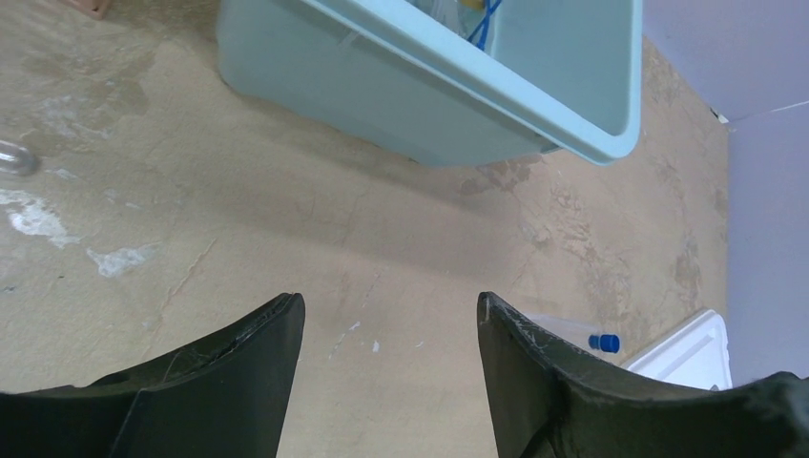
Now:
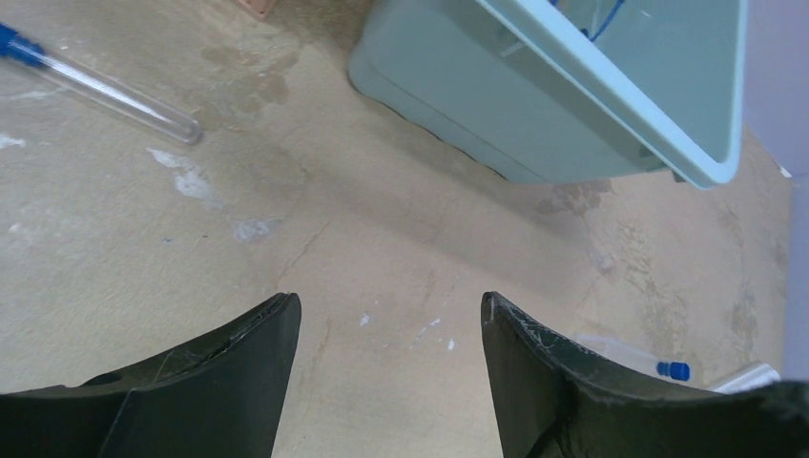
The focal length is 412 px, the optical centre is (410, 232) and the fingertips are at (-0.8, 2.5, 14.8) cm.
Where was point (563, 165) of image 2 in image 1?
[467, 149]
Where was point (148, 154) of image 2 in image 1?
out of view
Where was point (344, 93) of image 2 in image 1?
[219, 93]
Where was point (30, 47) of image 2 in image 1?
out of view
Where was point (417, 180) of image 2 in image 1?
[318, 179]
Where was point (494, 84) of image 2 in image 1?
[363, 75]
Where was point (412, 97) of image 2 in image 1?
[291, 93]
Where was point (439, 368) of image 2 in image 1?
[364, 373]
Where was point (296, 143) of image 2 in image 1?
[165, 157]
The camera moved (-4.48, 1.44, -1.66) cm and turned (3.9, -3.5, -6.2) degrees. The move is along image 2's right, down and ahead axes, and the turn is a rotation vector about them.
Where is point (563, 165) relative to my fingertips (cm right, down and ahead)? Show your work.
In image 1: (467, 149)
Lens distortion: small
Corrected for the turn = (467, 149) rotated by (-3.9, 3.5, 6.2) degrees = (499, 185)
Shift in x = 499 − 563 = -64 px
Pixels from centre = 499 − 410 = 89 px
Depth = (focal length × move right − pixels from centre × move ahead) ÷ shift = (412 × (-4.48) − 89 × (-1.66)) ÷ (-64) = (-1845.76 − (-147.74)) ÷ (-64) = -1698.02 ÷ (-64) = 26.5 cm
Right of the camera = (x − centre x) × depth ÷ focal length = (563 − 410) × 26.5 ÷ 412 = 9.8 cm
Down from the camera = (y − centre y) × depth ÷ focal length = (165 − 232) × 26.5 ÷ 412 = -4.3 cm
Offset = (right, down, depth) − fingertips = (9.8, -4.3, 26.5) − (-0.8, 2.5, 14.8) = (10.6, -6.8, 11.7) cm
Between the fingers? no
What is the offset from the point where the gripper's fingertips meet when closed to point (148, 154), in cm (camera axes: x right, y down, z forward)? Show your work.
In image 1: out of view, so can't triangulate
Estimated depth ≈ 20.1 cm
Right of the camera ≈ -13.0 cm
Down from the camera ≈ -3.9 cm
Offset = (right, down, depth) − fingertips = (-13.0, -3.9, 20.1) − (-0.8, 2.5, 14.8) = (-12.2, -6.4, 5.3) cm
Between the fingers? no
